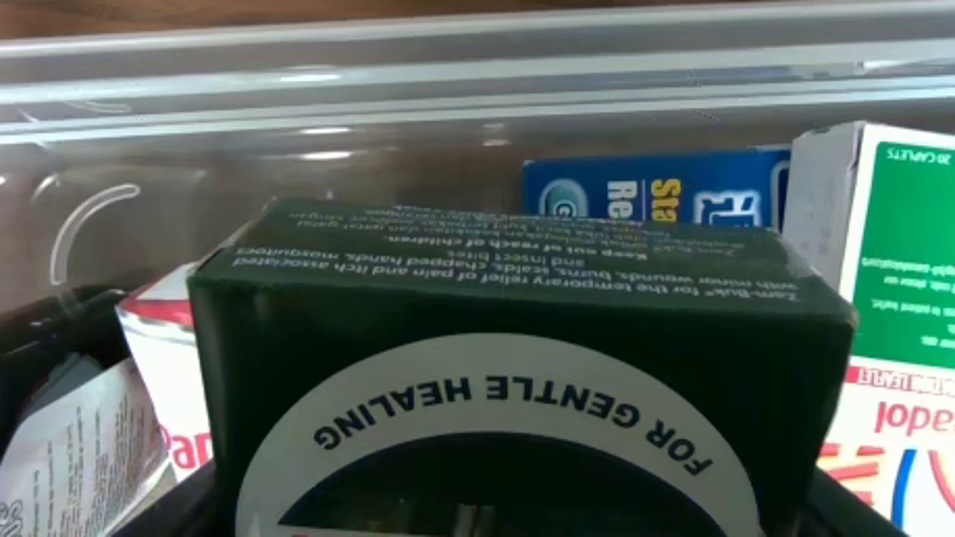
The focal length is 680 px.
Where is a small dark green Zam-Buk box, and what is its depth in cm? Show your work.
Pixel: (525, 392)
Edge pixels: (208, 400), (834, 403)
Apparent size = sqrt((834 - 208)^2 + (403 - 400)^2) = 626 px
Actual size ≈ 5.8 cm
Depth = focal length * actual size / apparent size = 680 * 5.8 / 626 = 6.3 cm
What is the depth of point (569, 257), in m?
0.068
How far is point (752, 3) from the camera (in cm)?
15.4
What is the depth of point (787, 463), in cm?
6.4
